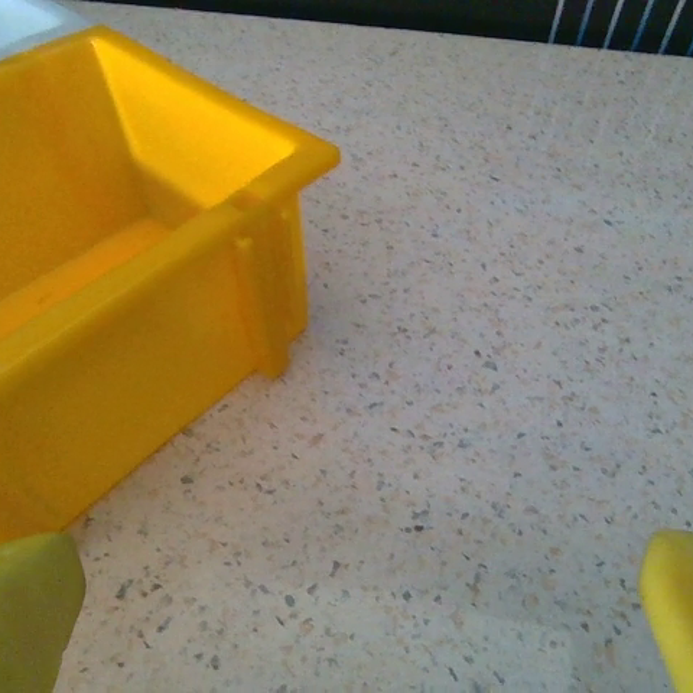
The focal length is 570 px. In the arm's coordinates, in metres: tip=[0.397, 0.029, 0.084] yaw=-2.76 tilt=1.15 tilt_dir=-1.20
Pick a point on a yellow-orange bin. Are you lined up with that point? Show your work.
Yellow-orange bin: pixel (103, 289)
Spot straight below the gripper: (349, 659)
Gap right in the image ~ -0.057 m
Gap up in the image ~ 0.059 m
Image right, in the arm's axes = (cos(yaw), sin(yaw)) = (cos(-2.76), sin(-2.76)) = (-0.928, -0.372)
Image up, in the arm's axes = (-sin(yaw), cos(yaw)) = (0.372, -0.928)
Move = gap right * image right + gap up * image up = -0.057 * (-0.928, -0.372) + 0.059 * (0.372, -0.928) = (0.075, -0.034) m
Goal = tip + move = (0.397, 0.029) + (0.075, -0.034) = (0.472, -0.005) m
Distance to move = sqrt(0.075**2 + (-0.034)**2) = 0.082 m
Lined up (within 0.02 m)? 0.082 >= 0.02, so no
